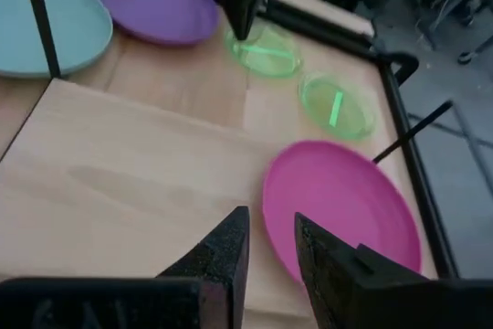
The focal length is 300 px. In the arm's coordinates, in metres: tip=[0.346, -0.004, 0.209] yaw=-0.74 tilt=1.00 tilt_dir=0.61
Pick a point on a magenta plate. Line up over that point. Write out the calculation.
Magenta plate: pixel (325, 183)
Where the gripper would land: (176, 311)
Offset right in the picture ≈ 0.148 m
Offset up in the picture ≈ 0.135 m
Picture right, in the arm's axes = (cos(yaw), sin(yaw)) = (cos(-0.74), sin(-0.74)) = (0.738, -0.674)
Picture up, in the arm's axes = (-sin(yaw), cos(yaw)) = (0.674, 0.738)
Move = offset right × picture right + offset up × picture up = 0.148 × (0.738, -0.674) + 0.135 × (0.674, 0.738) = (0.200, 0.000) m
New position = tip + move = (0.346, -0.004) + (0.200, 0.000) = (0.546, -0.004) m
Length of the move = √(0.200² + 0.000²) = 0.200 m
Lined up before moving (within 0.02 m)? 0.200 ≥ 0.02, so no
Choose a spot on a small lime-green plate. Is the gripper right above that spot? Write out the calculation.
Small lime-green plate: pixel (333, 109)
Where the gripper would land: (176, 311)
Offset right in the picture ≈ 0.230 m
Offset up in the picture ≈ 0.328 m
Picture right, in the arm's axes = (cos(yaw), sin(yaw)) = (cos(-0.74), sin(-0.74)) = (0.738, -0.674)
Picture up, in the arm's axes = (-sin(yaw), cos(yaw)) = (0.674, 0.738)
Move = offset right × picture right + offset up × picture up = 0.230 × (0.738, -0.674) + 0.328 × (0.674, 0.738) = (0.391, 0.087) m
New position = tip + move = (0.346, -0.004) + (0.391, 0.087) = (0.737, 0.083) m
Length of the move = √(0.391² + 0.087²) = 0.401 m
Lined up (within 0.02 m)? 0.401 ≥ 0.02, so no
